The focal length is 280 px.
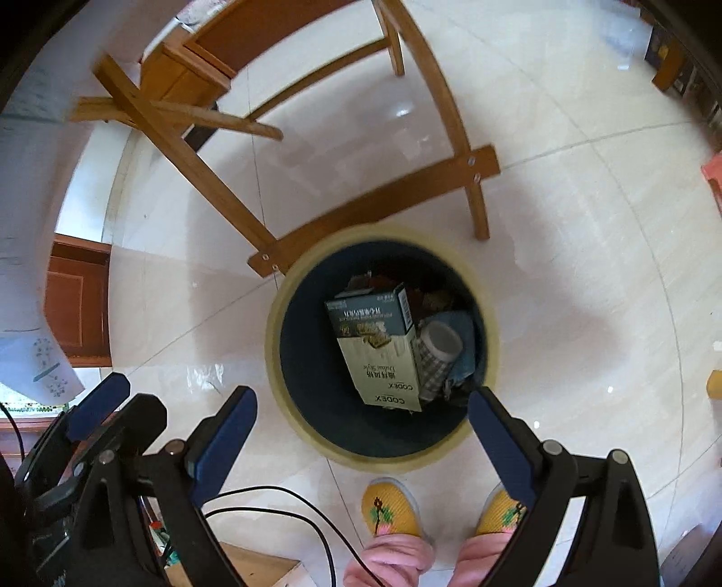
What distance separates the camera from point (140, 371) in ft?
3.01

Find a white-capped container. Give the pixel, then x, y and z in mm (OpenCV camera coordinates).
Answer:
[440, 346], at (87, 39, 296)

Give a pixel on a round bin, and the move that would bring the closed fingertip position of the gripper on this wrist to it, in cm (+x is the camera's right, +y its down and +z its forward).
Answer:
(289,398), offset (-8.0, 5.8, 15.4)

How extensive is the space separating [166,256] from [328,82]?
83.7 cm

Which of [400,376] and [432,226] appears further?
[432,226]

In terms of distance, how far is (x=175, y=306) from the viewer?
2.592ft

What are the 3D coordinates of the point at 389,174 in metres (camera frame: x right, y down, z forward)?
(0.057, -0.281, 0.520)

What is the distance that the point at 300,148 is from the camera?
0.62 meters

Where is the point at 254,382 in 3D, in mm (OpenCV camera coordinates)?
(-260, 172, 616)

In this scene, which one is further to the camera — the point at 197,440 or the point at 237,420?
the point at 237,420

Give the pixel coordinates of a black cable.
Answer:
[280,512]

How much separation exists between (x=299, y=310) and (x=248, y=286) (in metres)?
0.39

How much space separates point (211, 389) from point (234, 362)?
0.14 metres

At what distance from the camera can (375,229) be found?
0.26 m

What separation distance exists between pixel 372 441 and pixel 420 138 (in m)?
0.57

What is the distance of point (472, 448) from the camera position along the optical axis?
41.3 centimetres

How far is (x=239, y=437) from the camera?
0.313 ft

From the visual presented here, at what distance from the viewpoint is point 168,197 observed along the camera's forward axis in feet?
3.00

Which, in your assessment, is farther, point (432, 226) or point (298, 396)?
point (432, 226)

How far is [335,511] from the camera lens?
1.664 ft
